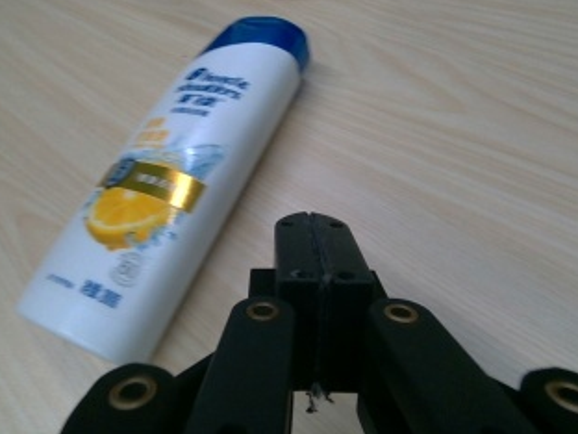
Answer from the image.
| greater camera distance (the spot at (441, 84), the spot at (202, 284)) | The spot at (441, 84). |
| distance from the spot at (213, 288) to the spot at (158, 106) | 3.3 in. |
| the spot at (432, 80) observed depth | 8.0 in. |
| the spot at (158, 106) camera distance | 6.9 in. |
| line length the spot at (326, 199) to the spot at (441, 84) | 3.4 in. |
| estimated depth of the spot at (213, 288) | 6.4 in. |
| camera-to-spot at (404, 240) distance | 6.4 in. |
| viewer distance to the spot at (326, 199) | 7.0 in. |
